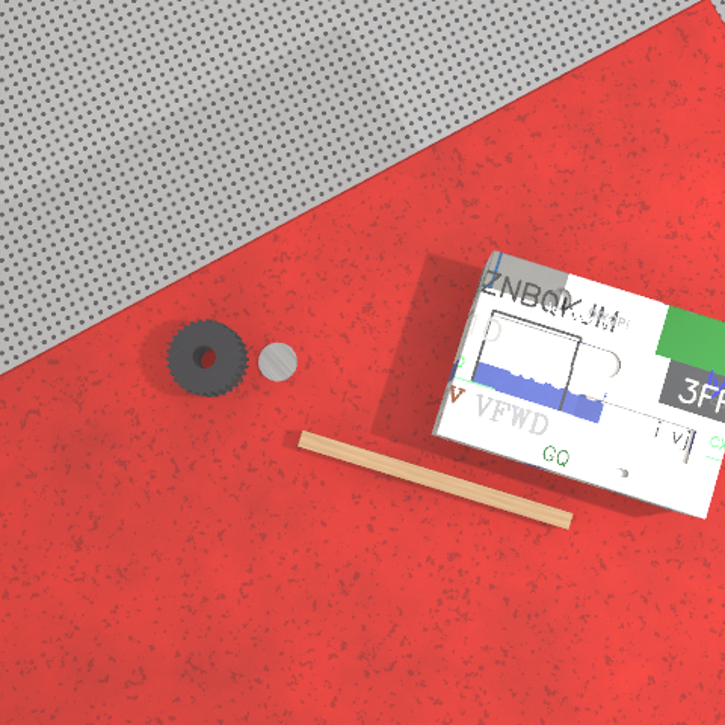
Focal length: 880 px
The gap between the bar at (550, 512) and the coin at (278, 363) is 3.0 cm.
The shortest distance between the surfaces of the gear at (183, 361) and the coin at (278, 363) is 0.5 cm.
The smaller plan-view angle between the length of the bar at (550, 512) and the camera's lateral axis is 17 deg.
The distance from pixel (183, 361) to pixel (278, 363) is 5.2 cm.
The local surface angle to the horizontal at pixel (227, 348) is 0 deg.
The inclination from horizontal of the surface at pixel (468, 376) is 0 deg.
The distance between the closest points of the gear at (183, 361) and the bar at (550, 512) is 4.4 cm.
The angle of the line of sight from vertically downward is 5 deg.
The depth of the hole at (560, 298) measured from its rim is 0.5 cm.
